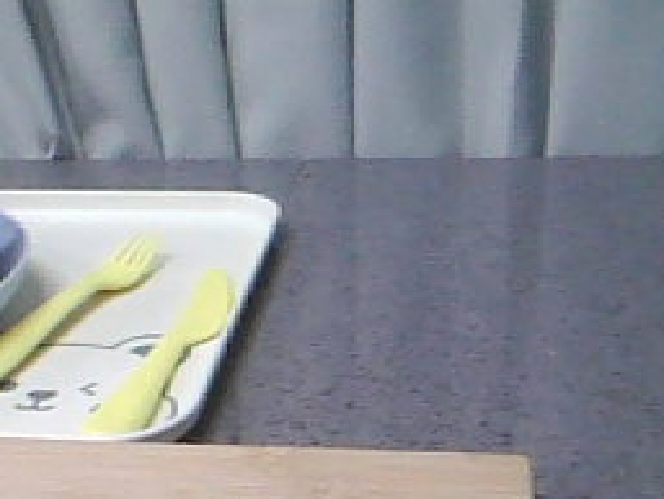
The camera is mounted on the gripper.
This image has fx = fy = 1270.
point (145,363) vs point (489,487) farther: point (145,363)
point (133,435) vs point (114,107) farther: point (114,107)
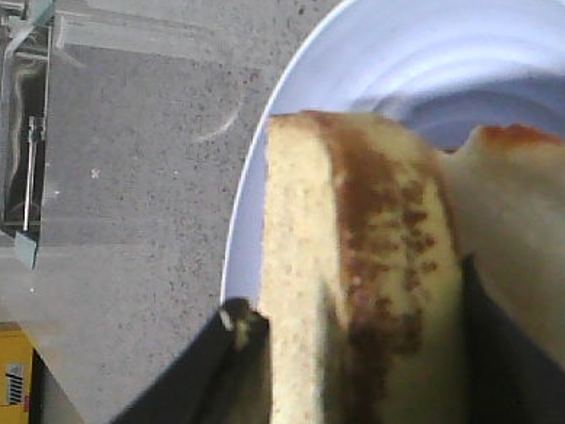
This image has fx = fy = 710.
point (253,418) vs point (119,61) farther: point (119,61)
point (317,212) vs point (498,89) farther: point (498,89)
